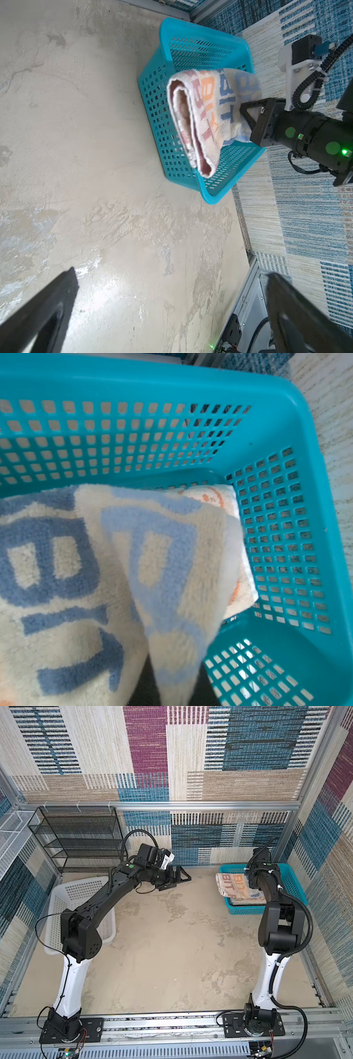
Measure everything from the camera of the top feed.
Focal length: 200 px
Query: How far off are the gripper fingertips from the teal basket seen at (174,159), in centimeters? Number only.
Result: 25.8
